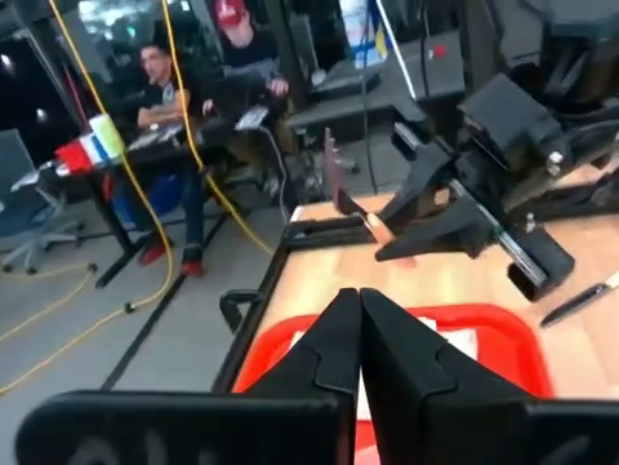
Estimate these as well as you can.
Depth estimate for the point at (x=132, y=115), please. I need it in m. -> 3.17 m
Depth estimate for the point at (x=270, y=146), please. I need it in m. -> 2.15 m
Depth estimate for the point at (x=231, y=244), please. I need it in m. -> 2.70 m
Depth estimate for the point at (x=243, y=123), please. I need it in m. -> 1.95 m
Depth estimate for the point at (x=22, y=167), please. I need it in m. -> 3.16 m
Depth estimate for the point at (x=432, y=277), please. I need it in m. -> 0.63 m
